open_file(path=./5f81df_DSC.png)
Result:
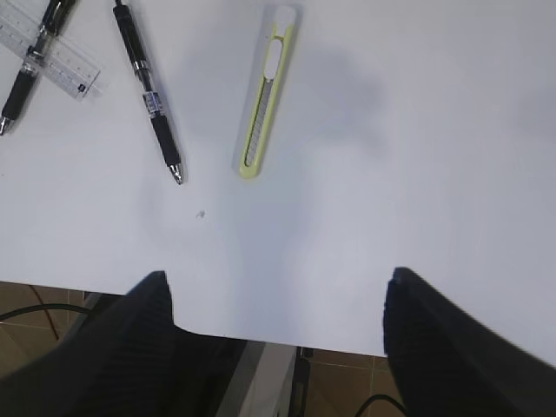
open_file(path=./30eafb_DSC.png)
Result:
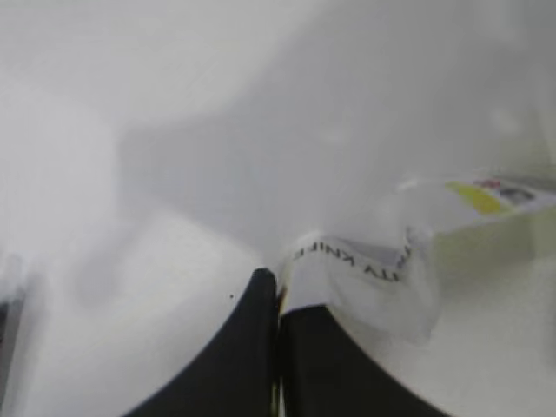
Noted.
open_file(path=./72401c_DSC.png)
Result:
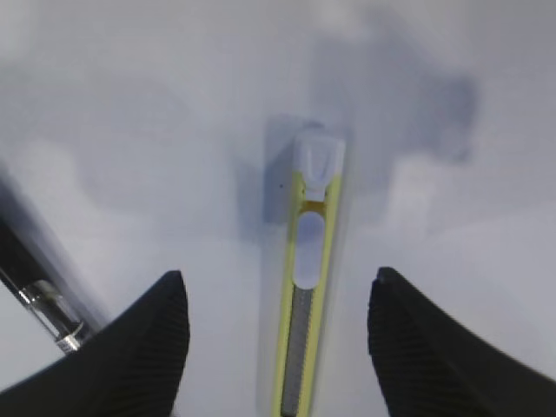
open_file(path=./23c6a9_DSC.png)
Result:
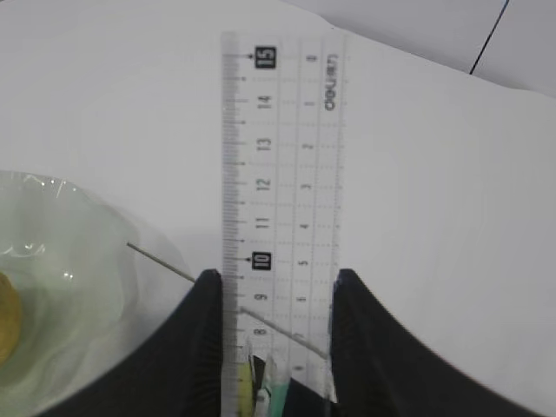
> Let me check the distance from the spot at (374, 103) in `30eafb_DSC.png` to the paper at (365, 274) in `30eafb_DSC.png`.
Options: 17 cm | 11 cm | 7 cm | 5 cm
5 cm
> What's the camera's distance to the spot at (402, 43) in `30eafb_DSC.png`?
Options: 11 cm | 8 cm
11 cm
